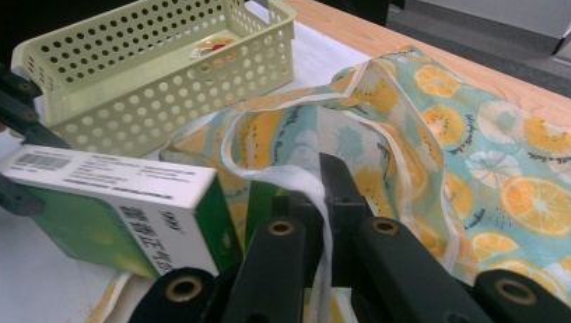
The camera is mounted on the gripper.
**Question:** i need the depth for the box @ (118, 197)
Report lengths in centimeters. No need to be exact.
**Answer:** Its depth is about 15 centimeters.

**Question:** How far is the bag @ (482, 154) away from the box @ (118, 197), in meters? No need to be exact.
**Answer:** The distance is about 0.27 meters.

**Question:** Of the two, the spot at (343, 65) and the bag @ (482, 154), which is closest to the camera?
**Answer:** The bag @ (482, 154) is nearer.

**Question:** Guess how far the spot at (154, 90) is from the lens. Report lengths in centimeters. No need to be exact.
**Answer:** 29 centimeters, roughly.

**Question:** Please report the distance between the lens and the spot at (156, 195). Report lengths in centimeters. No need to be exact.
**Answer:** Somewhere near 15 centimeters.

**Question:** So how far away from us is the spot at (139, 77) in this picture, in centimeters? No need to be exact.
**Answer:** About 44 centimeters.

